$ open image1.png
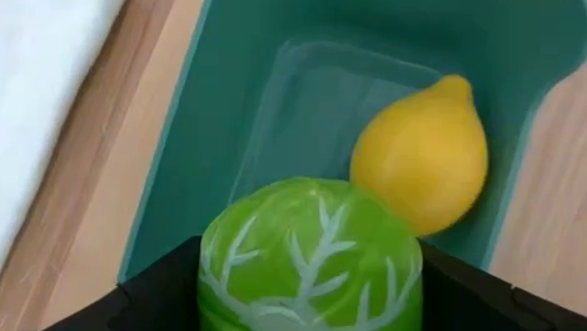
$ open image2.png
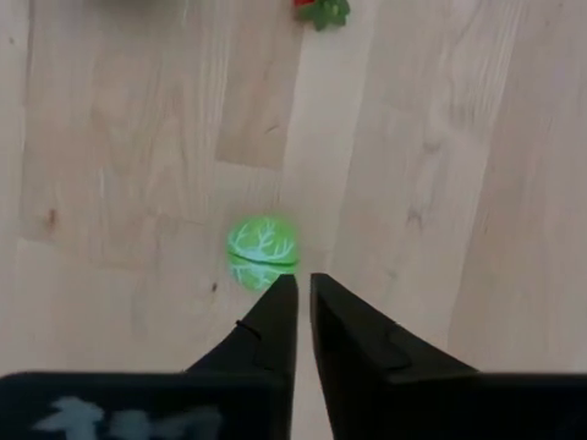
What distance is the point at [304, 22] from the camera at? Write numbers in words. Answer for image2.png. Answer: two hundred seventy-two millimetres
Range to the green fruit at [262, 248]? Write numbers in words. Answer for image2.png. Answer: two hundred fifty millimetres
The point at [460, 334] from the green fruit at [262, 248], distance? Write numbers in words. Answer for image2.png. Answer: one hundred sixty-seven millimetres
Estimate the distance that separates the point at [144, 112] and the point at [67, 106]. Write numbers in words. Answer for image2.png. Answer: fifty-six millimetres
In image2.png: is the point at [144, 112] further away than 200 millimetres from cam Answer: yes
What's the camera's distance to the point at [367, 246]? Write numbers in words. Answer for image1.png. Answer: seventy-five millimetres
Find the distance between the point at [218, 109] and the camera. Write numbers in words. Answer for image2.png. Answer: two hundred seventy-six millimetres
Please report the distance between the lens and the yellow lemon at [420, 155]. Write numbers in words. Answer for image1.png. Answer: one hundred twenty-nine millimetres
